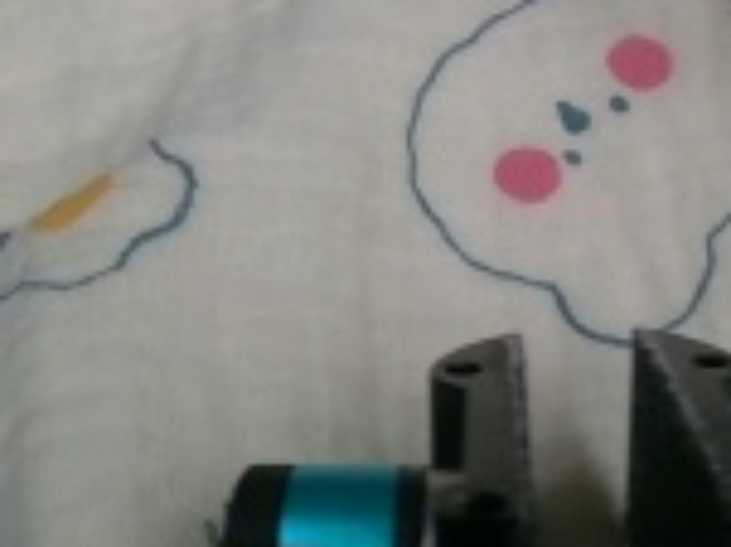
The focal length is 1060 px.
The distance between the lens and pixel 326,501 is 0.080 m.
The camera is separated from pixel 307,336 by 0.121 m.
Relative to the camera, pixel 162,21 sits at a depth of 0.161 m.
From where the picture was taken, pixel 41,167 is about 0.149 m away.
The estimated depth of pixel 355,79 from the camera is 0.147 m.
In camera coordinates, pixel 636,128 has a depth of 0.135 m.
